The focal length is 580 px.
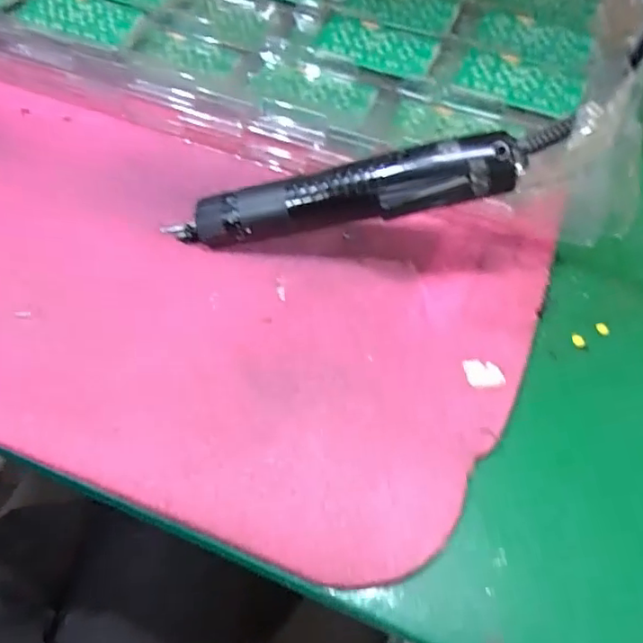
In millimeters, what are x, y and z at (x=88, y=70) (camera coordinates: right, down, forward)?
(-173, -187, 426)

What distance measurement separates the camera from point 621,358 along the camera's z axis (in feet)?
1.189

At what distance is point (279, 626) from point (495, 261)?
0.766m

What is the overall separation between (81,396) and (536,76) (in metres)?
0.388

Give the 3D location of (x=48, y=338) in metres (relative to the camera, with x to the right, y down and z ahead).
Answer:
(-0.158, 0.009, 0.343)

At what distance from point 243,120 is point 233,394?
0.206 meters

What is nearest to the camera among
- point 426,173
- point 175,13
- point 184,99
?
point 426,173

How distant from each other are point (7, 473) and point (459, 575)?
1019 mm

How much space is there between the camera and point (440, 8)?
480 mm

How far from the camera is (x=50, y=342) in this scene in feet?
1.122

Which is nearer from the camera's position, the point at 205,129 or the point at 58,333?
the point at 58,333

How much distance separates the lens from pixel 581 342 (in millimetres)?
364

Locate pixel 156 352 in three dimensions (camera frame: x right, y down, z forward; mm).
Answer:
(-96, 17, 342)

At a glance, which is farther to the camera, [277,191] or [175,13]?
[175,13]

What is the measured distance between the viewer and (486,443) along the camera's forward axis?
318 mm

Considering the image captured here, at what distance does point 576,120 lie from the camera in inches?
11.97

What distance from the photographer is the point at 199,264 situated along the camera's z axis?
1.231ft

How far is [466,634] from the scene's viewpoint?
274 millimetres

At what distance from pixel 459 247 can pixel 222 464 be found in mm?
207

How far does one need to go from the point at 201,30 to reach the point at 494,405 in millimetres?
367

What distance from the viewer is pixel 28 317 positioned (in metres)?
0.347

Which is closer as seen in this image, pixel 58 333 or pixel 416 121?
pixel 58 333

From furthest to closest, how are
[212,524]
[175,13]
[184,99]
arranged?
[175,13] > [184,99] > [212,524]
